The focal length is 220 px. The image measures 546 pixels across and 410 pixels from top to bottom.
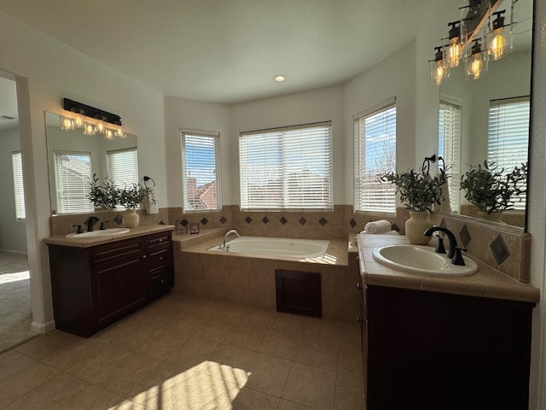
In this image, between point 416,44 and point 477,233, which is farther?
point 416,44

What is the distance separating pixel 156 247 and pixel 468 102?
3083mm

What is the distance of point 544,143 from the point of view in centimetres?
84

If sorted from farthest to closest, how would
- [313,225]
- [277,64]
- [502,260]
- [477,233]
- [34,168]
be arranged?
[313,225] → [277,64] → [34,168] → [477,233] → [502,260]

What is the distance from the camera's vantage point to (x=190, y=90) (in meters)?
3.18

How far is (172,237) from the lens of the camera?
3.07 m

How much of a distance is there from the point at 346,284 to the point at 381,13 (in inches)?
96.5

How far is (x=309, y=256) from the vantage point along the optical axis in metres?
2.58

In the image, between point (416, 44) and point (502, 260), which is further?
point (416, 44)

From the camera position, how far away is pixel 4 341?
1910mm

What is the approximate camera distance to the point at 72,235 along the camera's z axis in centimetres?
209

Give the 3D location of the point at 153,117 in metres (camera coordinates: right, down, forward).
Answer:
(-1.75, -1.29, 3.21)

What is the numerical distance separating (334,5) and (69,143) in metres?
2.85

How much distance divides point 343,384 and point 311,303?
2.78 ft

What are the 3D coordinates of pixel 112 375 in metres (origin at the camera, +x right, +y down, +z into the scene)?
(-1.15, 1.22, 1.56)

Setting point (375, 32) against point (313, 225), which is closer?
point (375, 32)

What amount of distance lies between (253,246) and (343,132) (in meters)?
2.19

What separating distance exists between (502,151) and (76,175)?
343cm

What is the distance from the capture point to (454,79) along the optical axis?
1.45m

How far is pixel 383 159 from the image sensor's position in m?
2.66

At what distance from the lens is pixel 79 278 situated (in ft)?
6.37

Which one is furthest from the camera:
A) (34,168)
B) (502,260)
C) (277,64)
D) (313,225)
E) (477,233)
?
(313,225)

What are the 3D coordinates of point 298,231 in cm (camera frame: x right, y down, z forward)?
(40, 41, 344)
